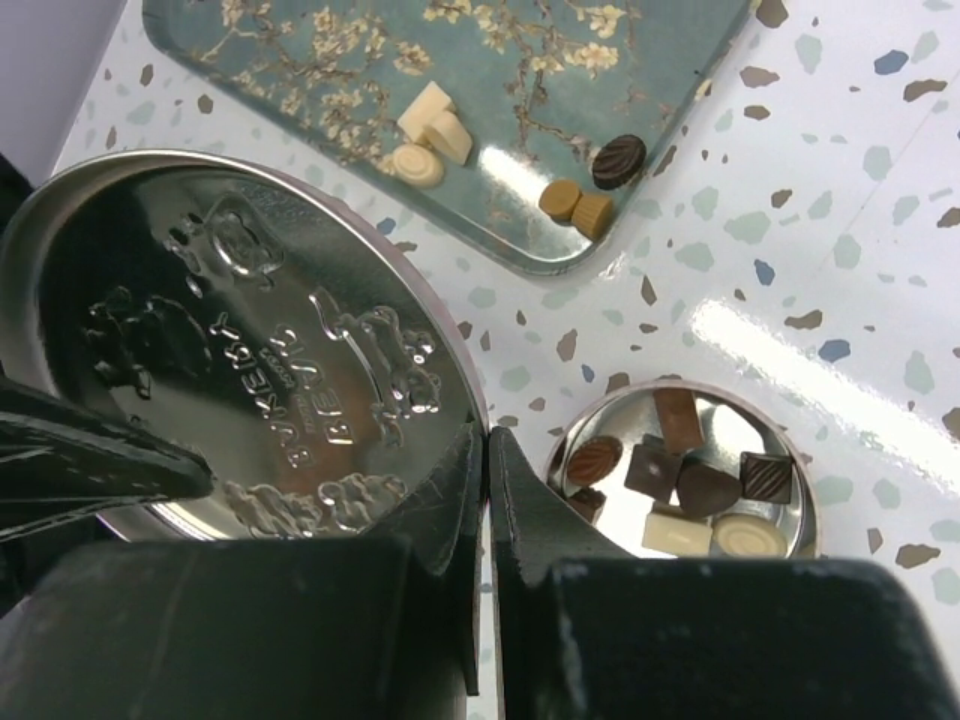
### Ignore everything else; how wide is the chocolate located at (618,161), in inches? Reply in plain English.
The chocolate located at (618,161) is roughly 0.9 in across.

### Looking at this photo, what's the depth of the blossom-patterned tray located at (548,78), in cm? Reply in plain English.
The distance between the lens and the blossom-patterned tray located at (548,78) is 37.2 cm.

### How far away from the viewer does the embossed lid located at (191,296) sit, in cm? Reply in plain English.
The embossed lid located at (191,296) appears at a camera distance of 15.1 cm.

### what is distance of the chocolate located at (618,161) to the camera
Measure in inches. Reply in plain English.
In camera coordinates, the chocolate located at (618,161) has a depth of 13.5 in.

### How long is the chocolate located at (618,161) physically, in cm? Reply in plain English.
The physical length of the chocolate located at (618,161) comes to roughly 3.4 cm.

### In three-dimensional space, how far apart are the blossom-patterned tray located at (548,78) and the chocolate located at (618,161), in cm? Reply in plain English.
A straight line from the blossom-patterned tray located at (548,78) to the chocolate located at (618,161) would be 7.9 cm long.

